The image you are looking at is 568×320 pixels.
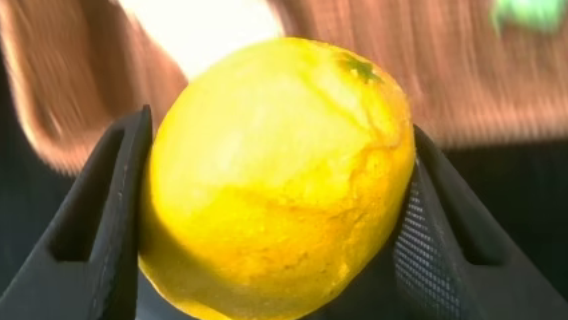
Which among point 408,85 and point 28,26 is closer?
point 28,26

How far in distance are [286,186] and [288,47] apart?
3.0cm

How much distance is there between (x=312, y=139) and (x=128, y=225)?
0.039 meters

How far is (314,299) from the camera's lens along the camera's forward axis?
0.093 metres

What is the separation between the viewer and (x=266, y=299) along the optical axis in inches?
3.55

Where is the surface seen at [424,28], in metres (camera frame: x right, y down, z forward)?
(0.070, -0.066, 0.226)

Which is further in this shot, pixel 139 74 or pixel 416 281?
pixel 139 74

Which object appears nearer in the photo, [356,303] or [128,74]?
[128,74]

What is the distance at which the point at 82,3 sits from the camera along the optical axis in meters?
0.231

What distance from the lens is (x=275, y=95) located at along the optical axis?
0.081 meters

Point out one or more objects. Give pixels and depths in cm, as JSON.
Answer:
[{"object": "ball", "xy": [275, 181], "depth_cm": 7.8}]

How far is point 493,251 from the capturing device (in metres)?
0.086

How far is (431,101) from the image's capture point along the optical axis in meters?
0.234

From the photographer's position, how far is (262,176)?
3.08 inches

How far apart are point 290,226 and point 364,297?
208 mm

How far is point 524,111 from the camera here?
180 millimetres

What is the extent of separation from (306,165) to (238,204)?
0.046 feet

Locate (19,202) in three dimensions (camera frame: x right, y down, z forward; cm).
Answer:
(-18.4, 3.0, 28.2)
